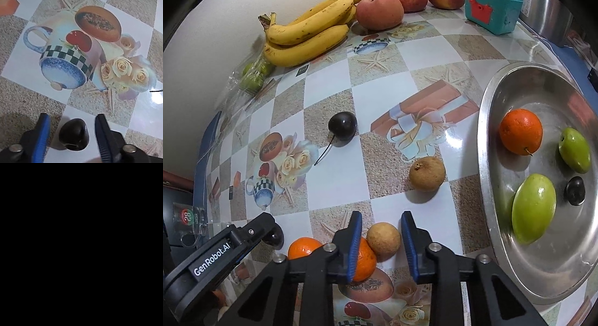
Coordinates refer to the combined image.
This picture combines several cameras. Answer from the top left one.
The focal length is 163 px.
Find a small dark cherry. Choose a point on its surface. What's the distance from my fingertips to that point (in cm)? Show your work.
Where the fingertips would meet: pixel (70, 117), depth ≈ 13.1 cm
Small dark cherry: pixel (74, 134), depth ≈ 11.9 cm
Forward = object depth − fingertip depth = 11.9 − 13.1 = -1.2 cm
Right of the fingertips ≈ 0.3 cm
Down from the fingertips ≈ 1.1 cm
Straight-line distance = √(forward² + right² + down²) = √((-1.2)² + 0.3² + 1.1²) = 1.7 cm
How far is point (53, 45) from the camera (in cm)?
15.4
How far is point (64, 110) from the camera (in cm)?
14.4
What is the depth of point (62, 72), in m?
0.151
